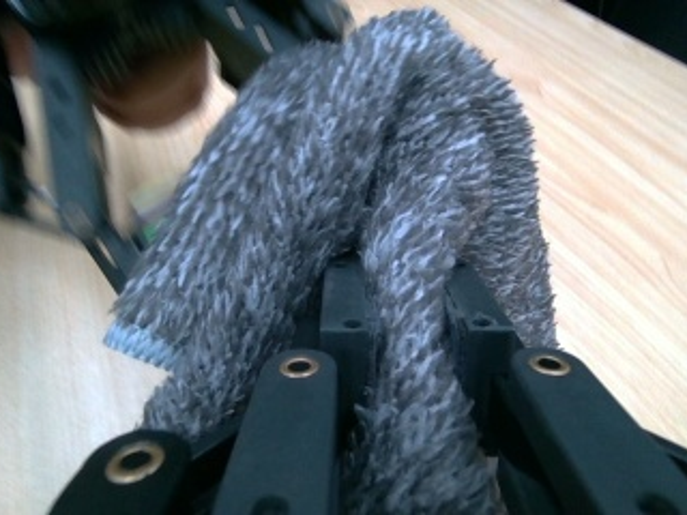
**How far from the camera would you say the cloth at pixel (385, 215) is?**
94 mm.

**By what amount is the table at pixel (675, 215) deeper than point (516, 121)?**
About 183 mm.

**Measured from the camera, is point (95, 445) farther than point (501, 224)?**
yes

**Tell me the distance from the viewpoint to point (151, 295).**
Roughly 92 mm from the viewpoint.

